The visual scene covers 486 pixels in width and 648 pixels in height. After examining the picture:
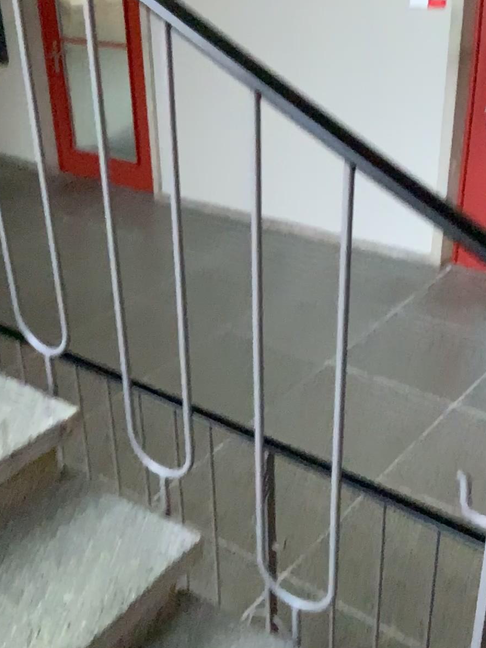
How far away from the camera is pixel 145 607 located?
148 cm

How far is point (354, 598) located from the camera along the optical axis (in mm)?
3062

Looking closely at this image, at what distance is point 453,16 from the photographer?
15.7 feet

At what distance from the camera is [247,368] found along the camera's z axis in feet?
4.39

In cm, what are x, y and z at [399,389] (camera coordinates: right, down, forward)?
(77, 32, 434)

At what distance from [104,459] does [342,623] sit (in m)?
1.09

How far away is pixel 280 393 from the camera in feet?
14.0

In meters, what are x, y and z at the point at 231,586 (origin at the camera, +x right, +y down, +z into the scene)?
(-0.04, 0.87, 2.90)

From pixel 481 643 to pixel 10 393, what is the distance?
112cm

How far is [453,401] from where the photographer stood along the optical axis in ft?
13.9

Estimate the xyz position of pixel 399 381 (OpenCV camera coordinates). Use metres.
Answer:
(0.78, 0.29, 4.42)

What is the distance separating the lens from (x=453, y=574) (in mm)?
3199

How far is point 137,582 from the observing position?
146 centimetres

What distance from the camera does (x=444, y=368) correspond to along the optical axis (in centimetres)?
453
